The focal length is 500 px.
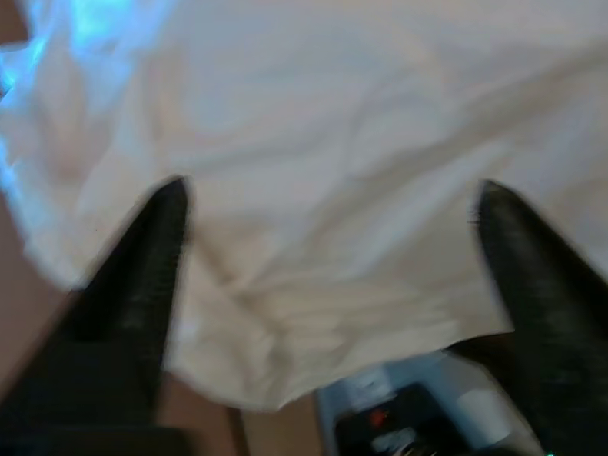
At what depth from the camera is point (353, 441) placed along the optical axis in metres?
0.906

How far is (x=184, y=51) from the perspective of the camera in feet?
1.690

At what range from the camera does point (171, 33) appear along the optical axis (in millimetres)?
522

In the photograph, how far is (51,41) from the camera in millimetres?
734

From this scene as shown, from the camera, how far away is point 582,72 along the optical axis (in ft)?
0.890

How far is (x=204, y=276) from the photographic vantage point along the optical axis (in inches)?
20.99

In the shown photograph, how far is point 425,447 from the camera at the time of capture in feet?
2.491

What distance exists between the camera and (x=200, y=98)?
512 mm

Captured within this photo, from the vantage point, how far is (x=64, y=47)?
71.3cm
